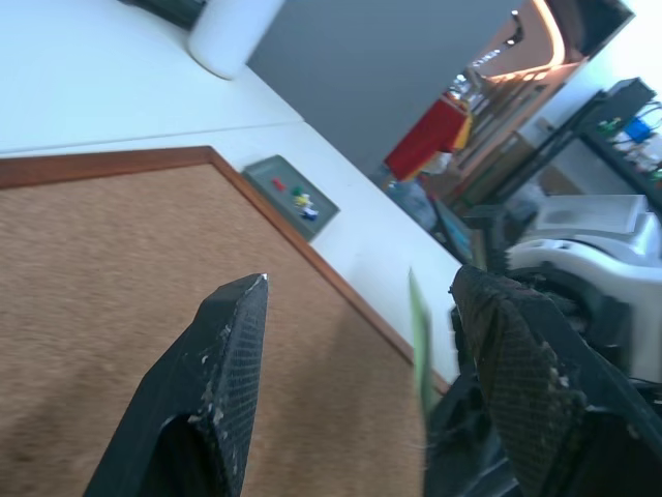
1. The surface at (532, 318) to the surface at (227, 418), how far? Tell me briefly.
~2.1 inches
2. The surface at (321, 314) to the surface at (178, 356), how far? Tell me briefly.
~8.4 inches
3. The surface at (325, 301) to the surface at (55, 166), how far? Tell me briefly.
~7.1 inches
4. The surface at (246, 298): more than 8 inches from the lens or not? Reply YES or NO.
NO
5. What's the camera's distance to the surface at (227, 418)? Answer in a sentence.
It's about 2.6 inches away.
6. Which is farther out, the surface at (321, 314) or the surface at (55, 166)? Answer in a sentence.
The surface at (321, 314) lies farther out.
